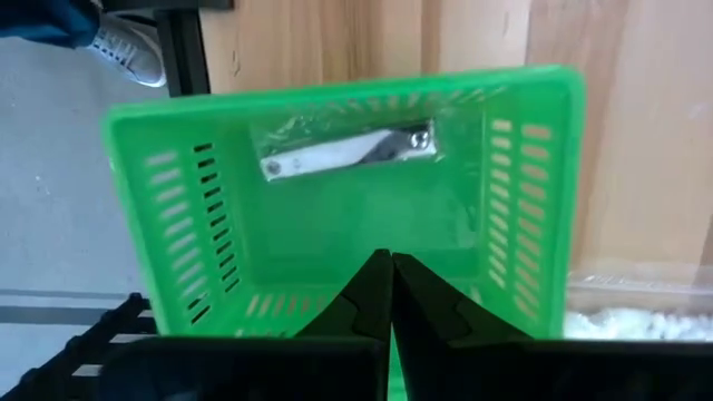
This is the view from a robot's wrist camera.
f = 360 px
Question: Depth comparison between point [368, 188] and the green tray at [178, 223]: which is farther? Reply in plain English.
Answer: Checking point [368, 188] against the green tray at [178, 223], the farther from the camera turns out to be point [368, 188].

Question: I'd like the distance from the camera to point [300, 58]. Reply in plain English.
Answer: Point [300, 58] sits 16.0 cm from the camera.

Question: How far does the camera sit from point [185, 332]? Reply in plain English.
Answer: Along the camera's viewing axis, point [185, 332] is 15.0 cm out.

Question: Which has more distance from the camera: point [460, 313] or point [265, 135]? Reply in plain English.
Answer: From the camera's viewpoint, the farther of point [265, 135] and point [460, 313] is point [265, 135].

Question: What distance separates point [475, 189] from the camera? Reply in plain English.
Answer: The range from the camera to point [475, 189] is 17.0 cm.

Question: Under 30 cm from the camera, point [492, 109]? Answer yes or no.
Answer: Yes

